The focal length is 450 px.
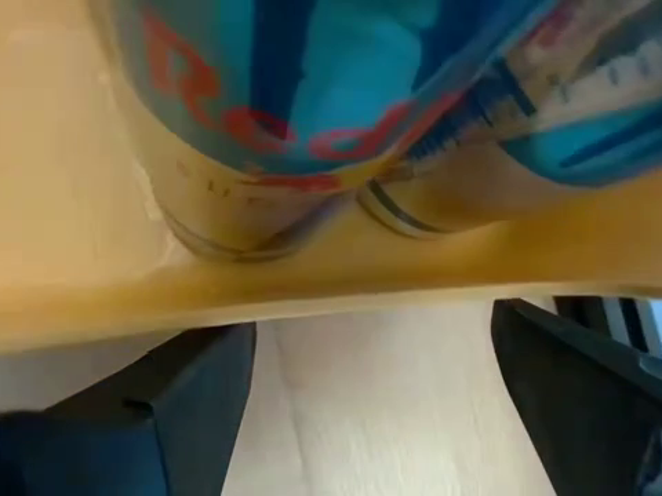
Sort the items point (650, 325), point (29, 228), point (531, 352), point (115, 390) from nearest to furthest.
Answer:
point (115, 390)
point (531, 352)
point (29, 228)
point (650, 325)

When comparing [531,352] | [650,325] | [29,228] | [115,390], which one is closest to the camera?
[115,390]

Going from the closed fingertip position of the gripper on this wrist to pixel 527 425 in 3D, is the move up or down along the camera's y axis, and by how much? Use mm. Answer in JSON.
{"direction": "down", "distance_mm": 18}

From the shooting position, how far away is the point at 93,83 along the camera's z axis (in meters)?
0.125

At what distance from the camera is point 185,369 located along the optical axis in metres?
0.070

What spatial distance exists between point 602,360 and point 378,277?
0.223ft

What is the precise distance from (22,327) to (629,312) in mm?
183

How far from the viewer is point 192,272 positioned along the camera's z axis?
0.405ft

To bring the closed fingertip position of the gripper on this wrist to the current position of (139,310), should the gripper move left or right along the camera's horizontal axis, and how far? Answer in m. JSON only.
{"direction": "left", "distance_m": 0.061}

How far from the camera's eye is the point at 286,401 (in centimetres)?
13.0

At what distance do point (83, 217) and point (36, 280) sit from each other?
0.79 inches

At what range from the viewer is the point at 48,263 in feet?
0.385

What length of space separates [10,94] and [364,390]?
12.9cm

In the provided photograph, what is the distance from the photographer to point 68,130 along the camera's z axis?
4.81 inches

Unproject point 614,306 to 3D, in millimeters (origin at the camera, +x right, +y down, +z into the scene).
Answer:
(95, 20, 150)

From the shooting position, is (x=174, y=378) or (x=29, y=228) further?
(x=29, y=228)

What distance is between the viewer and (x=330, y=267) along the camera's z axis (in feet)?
0.428

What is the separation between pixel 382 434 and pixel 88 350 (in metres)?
0.088

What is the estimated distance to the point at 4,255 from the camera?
11.6 centimetres

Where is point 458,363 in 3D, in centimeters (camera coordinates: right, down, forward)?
(4.2, 3.8, 14.7)

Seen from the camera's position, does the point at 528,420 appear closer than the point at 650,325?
Yes

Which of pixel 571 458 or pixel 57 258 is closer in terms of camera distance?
pixel 571 458

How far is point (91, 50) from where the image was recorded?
126 millimetres

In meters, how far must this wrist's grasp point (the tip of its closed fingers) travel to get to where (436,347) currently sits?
0.045

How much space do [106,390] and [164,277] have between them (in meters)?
0.061

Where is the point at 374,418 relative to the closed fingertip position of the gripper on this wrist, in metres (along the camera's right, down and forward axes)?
(0.003, 0.034, 0.027)

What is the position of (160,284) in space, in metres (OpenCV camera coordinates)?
(-0.046, 0.010, 0.121)
